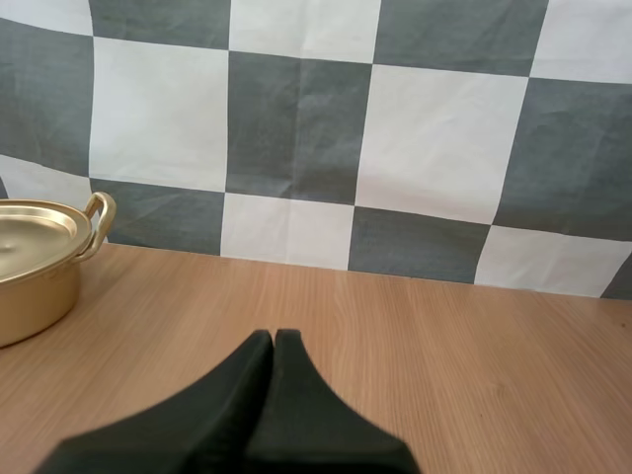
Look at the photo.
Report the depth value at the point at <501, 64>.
38.2 cm.
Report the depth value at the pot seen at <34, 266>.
29.3 cm.
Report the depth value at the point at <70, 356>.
30.4 cm.
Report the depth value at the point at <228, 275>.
43.5 cm.
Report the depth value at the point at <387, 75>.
40.4 cm.
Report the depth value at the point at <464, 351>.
35.9 cm.
